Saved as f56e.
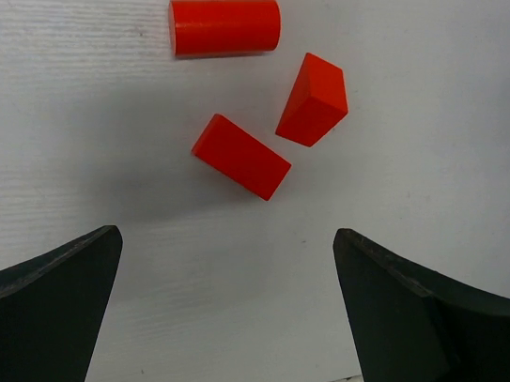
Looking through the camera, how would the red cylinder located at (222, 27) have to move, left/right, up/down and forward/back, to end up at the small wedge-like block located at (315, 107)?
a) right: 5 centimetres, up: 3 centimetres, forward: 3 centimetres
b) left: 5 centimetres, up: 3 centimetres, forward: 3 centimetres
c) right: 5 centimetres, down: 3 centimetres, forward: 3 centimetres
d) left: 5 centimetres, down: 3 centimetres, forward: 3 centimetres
c) right: 5 centimetres, down: 3 centimetres, forward: 3 centimetres
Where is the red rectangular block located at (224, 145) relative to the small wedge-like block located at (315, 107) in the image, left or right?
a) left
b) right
a) left
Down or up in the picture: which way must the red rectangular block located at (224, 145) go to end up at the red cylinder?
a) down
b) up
b) up
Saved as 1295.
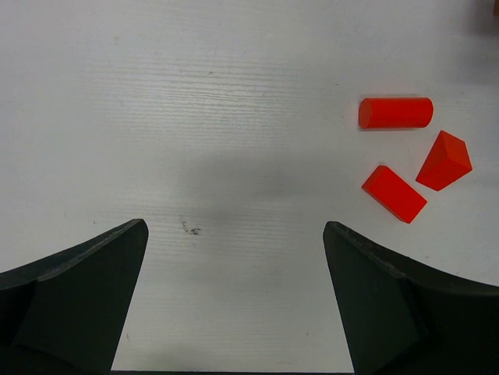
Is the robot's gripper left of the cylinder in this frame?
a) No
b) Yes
b) Yes
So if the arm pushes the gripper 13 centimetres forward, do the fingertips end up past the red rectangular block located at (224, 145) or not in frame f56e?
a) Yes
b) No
a) Yes
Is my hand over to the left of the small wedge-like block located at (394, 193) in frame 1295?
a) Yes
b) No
a) Yes
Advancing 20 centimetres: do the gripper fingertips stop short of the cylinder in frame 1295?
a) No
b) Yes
a) No
